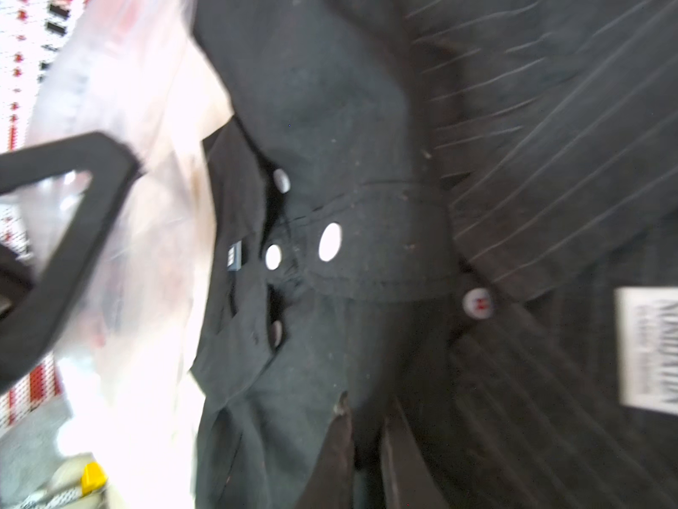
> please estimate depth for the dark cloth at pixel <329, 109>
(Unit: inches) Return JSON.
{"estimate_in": 4.0}
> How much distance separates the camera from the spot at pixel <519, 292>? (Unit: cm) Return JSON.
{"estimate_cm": 9.7}
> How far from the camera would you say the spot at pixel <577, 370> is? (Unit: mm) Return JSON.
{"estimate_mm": 85}
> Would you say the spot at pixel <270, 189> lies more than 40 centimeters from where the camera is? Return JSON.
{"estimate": false}
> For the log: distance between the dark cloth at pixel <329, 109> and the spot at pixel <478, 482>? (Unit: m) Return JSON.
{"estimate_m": 0.136}
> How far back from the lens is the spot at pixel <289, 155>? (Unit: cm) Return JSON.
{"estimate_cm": 13.0}
